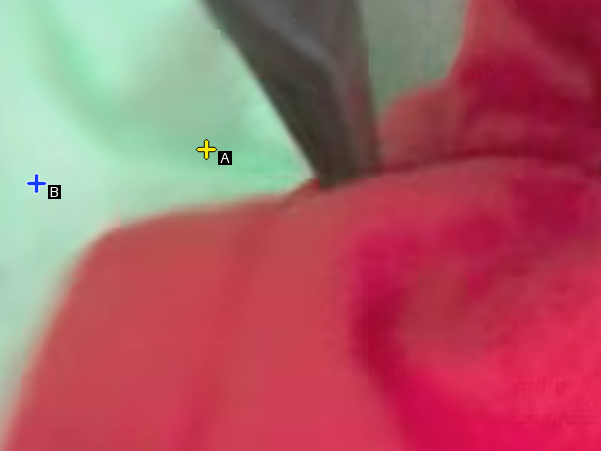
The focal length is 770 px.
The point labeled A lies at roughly 14.3 centimeters from the camera.
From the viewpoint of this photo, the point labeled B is 13.5 centimeters away.
